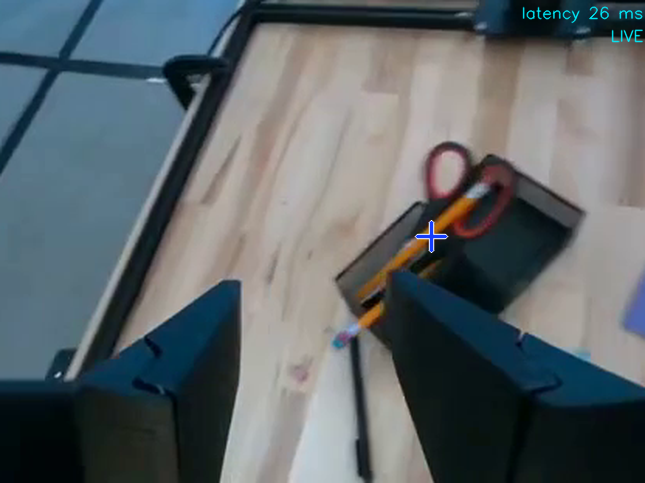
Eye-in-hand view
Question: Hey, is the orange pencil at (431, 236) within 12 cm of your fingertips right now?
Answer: No

